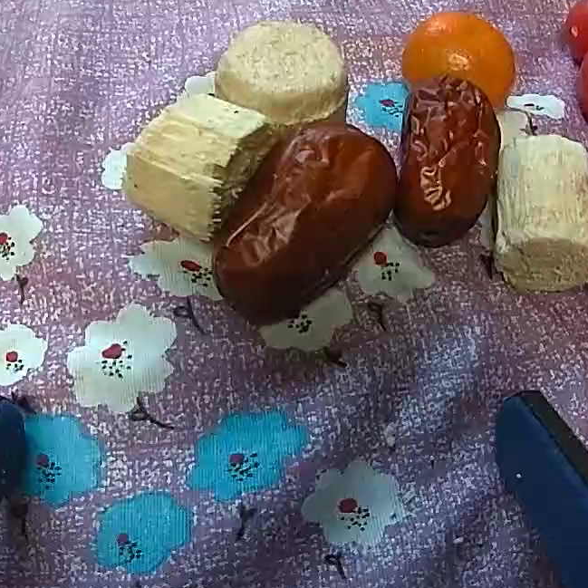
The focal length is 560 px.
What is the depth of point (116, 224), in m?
0.137
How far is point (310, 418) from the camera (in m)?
0.111
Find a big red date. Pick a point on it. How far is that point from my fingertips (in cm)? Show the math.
Where the fingertips would meet: pixel (258, 383), depth ≈ 13.1 cm
Big red date: pixel (313, 205), depth ≈ 11.2 cm
Forward = object depth − fingertip depth = 11.2 − 13.1 = -1.9 cm
Right of the fingertips ≈ 1.1 cm
Down from the fingertips ≈ -4.1 cm
Straight-line distance = √(forward² + right² + down²) = √((-1.9)² + 1.1² + (-4.1)²) = 4.7 cm
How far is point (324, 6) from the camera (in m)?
0.177
